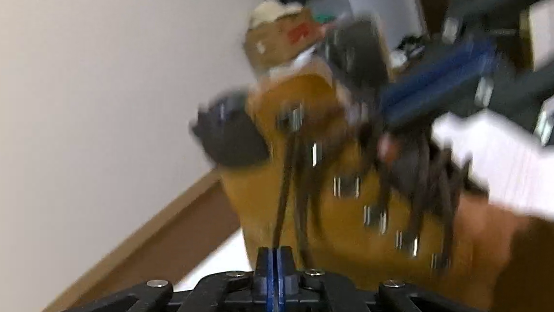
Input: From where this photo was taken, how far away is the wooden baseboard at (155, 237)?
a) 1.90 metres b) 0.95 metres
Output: a)
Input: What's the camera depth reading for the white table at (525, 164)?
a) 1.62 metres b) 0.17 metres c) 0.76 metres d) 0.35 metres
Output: d)
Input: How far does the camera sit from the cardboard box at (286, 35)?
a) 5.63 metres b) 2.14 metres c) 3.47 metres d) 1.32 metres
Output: b)
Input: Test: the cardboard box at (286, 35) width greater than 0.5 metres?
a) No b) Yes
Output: a)
